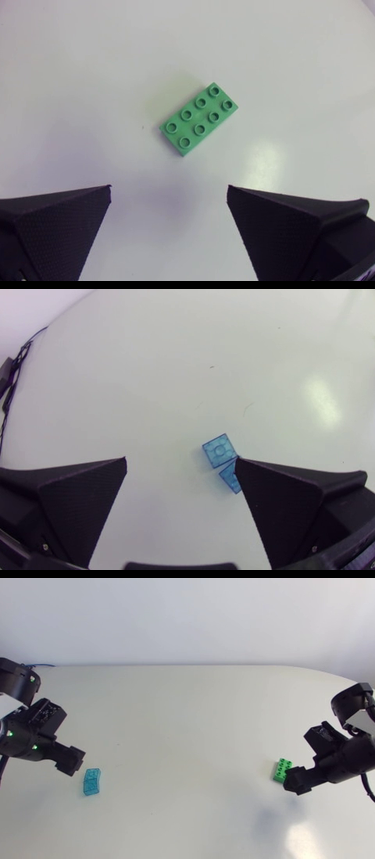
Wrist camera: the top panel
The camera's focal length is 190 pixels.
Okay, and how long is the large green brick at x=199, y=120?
Approx. 2.5 inches

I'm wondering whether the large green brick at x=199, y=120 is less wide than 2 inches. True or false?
True

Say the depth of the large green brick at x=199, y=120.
Approx. 6.1 inches

